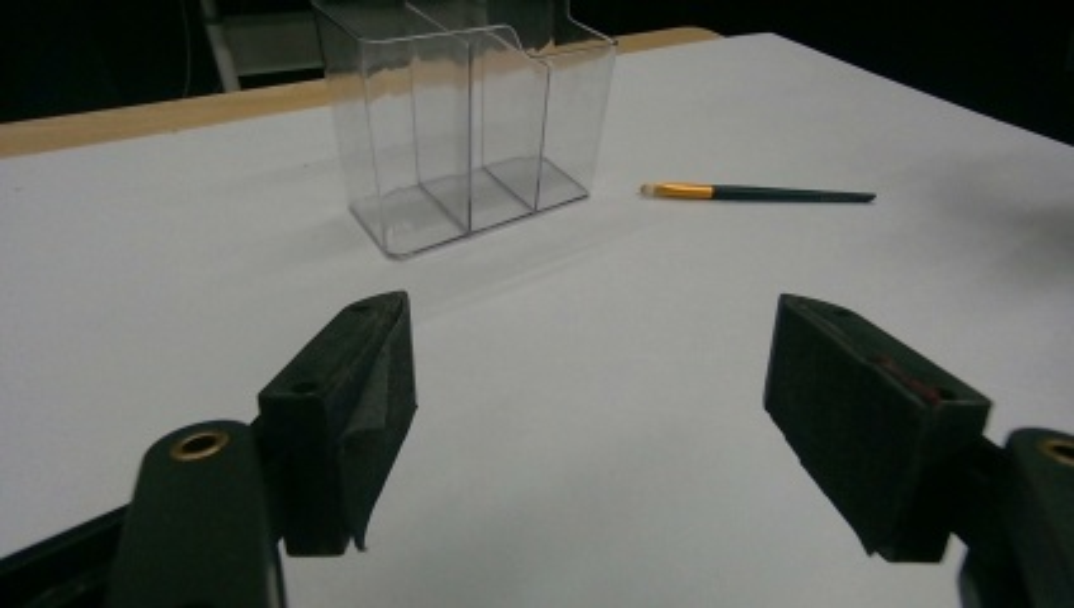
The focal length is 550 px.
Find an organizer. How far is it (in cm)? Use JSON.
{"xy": [467, 79], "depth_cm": 22.5}
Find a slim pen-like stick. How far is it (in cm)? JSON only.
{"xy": [664, 191], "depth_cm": 32.8}
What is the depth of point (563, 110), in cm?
26.6
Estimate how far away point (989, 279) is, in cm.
29.8
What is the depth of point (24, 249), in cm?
24.5
